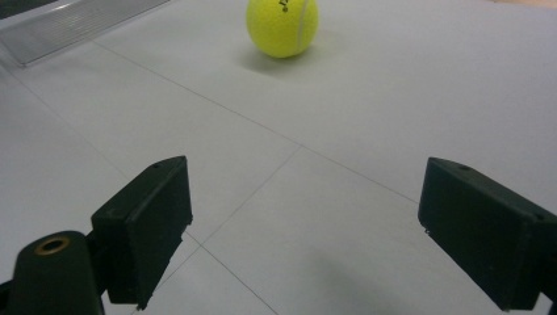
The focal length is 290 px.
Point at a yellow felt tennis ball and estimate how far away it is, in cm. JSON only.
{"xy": [281, 20], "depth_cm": 23.7}
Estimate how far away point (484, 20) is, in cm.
29.8
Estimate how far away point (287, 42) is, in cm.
24.9
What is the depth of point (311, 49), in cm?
29.0
